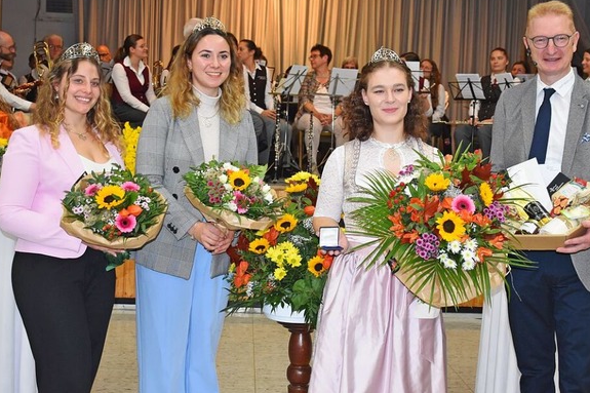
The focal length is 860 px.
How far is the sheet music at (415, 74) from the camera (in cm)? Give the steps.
Edges: (411, 61), (422, 90)
Real size ≈ 34.6 cm
Apparent size = √((422 − 411)² + (90 − 61)²) = 31 px
Distance from the camera = focal length × real size ÷ apparent size = 860 × 34.6 ÷ 31 = 959.9 cm
